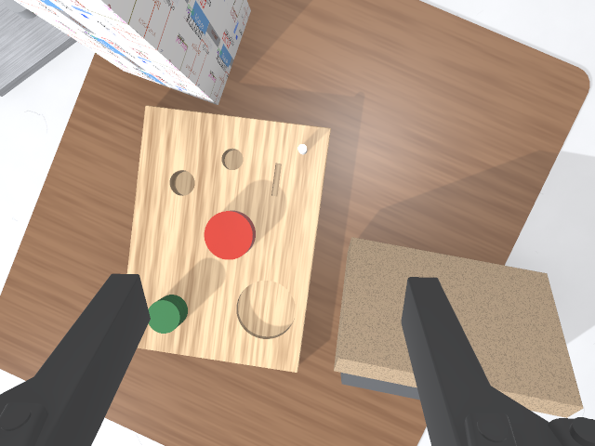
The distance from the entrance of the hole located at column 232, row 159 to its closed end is 0.010m.
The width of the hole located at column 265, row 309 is 0.045m.
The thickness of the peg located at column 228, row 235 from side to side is 0.035m.
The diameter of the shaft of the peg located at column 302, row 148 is 0.007m.
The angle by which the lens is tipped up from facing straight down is 5 degrees.
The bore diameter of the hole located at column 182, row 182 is 0.019m.
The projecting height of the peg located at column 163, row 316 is 0.019m.
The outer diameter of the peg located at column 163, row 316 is 0.025m.
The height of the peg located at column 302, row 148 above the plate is 0.010m.
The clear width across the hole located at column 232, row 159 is 0.016m.
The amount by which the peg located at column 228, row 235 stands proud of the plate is 0.014m.
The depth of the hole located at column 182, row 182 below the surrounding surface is 0.012m.
